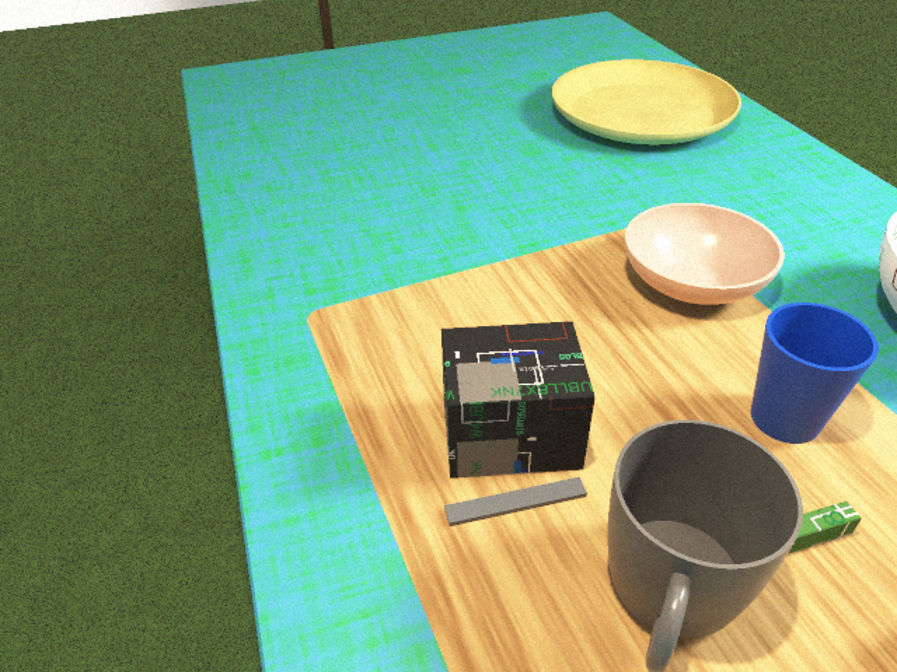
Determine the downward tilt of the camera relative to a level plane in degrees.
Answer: 41 degrees
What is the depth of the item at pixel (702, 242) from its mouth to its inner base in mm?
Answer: 40 millimeters
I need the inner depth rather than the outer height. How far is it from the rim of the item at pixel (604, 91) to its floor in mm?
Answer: 23 millimeters
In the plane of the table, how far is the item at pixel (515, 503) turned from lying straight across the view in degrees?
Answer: 13 degrees
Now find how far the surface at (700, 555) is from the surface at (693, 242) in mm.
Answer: 322 millimeters
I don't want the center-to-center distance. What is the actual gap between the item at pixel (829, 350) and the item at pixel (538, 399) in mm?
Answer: 119 millimeters
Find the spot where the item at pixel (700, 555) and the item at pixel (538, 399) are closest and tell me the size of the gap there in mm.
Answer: 43 millimeters
